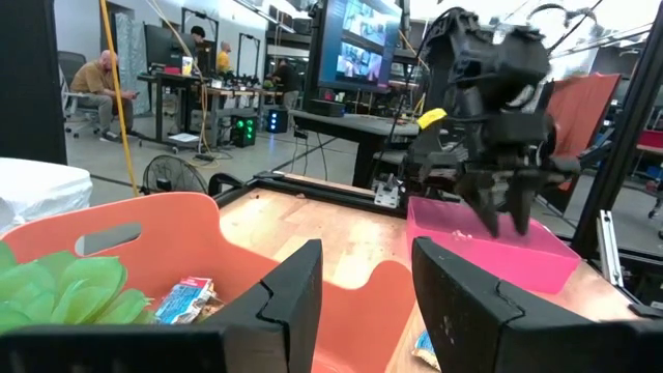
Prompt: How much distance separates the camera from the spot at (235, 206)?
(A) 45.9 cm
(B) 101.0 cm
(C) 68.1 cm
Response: (C)

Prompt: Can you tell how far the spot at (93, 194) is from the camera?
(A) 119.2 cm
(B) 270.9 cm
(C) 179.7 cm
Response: (B)

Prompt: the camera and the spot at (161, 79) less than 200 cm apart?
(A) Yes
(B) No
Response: (B)

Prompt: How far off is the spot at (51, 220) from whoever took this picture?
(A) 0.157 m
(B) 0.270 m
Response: (B)

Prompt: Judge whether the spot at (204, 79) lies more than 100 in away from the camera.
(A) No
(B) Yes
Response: (B)

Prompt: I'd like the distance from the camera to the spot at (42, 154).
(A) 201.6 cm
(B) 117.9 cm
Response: (A)

